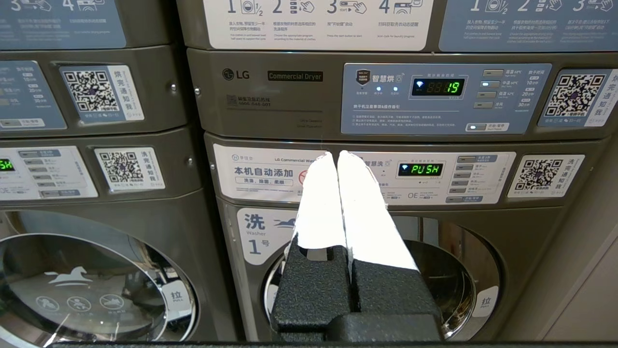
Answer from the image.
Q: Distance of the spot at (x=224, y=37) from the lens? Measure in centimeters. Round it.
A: Around 42 centimeters.
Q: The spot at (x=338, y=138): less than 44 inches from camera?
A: Yes.
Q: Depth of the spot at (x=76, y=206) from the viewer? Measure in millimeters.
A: Roughly 575 millimeters.
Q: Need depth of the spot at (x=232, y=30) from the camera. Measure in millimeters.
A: Around 409 millimeters.
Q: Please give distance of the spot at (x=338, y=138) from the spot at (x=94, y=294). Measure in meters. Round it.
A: They're about 0.68 meters apart.
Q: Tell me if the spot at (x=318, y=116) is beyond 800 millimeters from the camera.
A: No.
